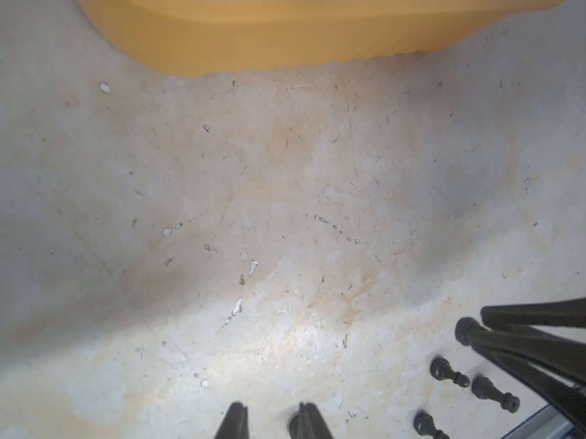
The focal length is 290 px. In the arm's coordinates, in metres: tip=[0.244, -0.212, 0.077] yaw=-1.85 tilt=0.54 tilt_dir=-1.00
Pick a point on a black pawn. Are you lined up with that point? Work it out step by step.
Black pawn: at (424, 423)
Spot straight below the gripper: (219, 337)
Gap right in the image ≈ 0.150 m
Gap up in the image ≈ -0.079 m
Image right, in the arm's axes = (cos(yaw), sin(yaw)) = (cos(-1.85), sin(-1.85)) = (-0.276, -0.961)
Image up, in the arm's axes = (-sin(yaw), cos(yaw)) = (0.961, -0.276)
Move = gap right × image right + gap up × image up = 0.150 × (-0.276, -0.961) + (-0.079) × (0.961, -0.276) = (-0.117, -0.122) m
Goal = tip + move = (0.244, -0.212) + (-0.117, -0.122) = (0.127, -0.334) m
Distance to move = √((-0.117)² + (-0.122)²) = 0.169 m
Lined up (within 0.02 m)? 0.169 ≥ 0.02, so no
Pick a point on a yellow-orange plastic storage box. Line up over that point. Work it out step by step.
Yellow-orange plastic storage box: at (191, 27)
Spot straight below the gripper: (219, 337)
Gap right in the image ≈ -0.021 m
Gap up in the image ≈ 0.108 m
Image right, in the arm's axes = (cos(yaw), sin(yaw)) = (cos(-1.85), sin(-1.85)) = (-0.276, -0.961)
Image up, in the arm's axes = (-sin(yaw), cos(yaw)) = (0.961, -0.276)
Move = gap right × image right + gap up × image up = -0.021 × (-0.276, -0.961) + 0.108 × (0.961, -0.276) = (0.110, -0.010) m
Goal = tip + move = (0.244, -0.212) + (0.110, -0.010) = (0.354, -0.222) m
Distance to move = √(0.110² + (-0.010)²) = 0.110 m
Already lined up (within 0.02 m)? 0.110 ≥ 0.02, so no
